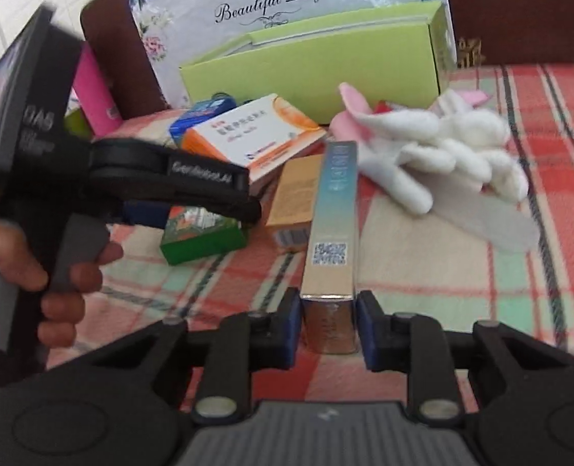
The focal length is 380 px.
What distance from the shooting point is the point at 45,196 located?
14.6 centimetres

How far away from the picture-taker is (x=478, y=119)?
20.8cm

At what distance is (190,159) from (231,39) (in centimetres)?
42.0

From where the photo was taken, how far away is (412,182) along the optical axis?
22.7 centimetres

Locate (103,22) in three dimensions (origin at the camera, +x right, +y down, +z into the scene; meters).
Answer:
(-0.351, -0.377, 0.568)

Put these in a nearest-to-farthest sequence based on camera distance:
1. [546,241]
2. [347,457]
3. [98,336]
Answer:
[347,457] → [546,241] → [98,336]

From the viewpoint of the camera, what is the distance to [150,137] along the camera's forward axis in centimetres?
51.7

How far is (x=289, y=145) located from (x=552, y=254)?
0.210m

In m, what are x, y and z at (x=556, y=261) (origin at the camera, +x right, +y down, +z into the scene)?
(0.145, 0.018, 0.170)

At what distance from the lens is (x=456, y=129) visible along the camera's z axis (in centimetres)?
21.6

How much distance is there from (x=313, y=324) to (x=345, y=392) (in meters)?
0.047

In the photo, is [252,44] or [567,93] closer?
[567,93]

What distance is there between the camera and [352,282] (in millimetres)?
136

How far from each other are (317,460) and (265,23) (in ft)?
1.769

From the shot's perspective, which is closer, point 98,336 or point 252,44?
point 98,336

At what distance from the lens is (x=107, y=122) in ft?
2.126

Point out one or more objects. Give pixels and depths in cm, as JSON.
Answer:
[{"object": "long teal-and-gold box", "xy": [333, 232], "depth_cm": 15.7}]

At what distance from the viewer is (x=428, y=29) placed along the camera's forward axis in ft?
0.853
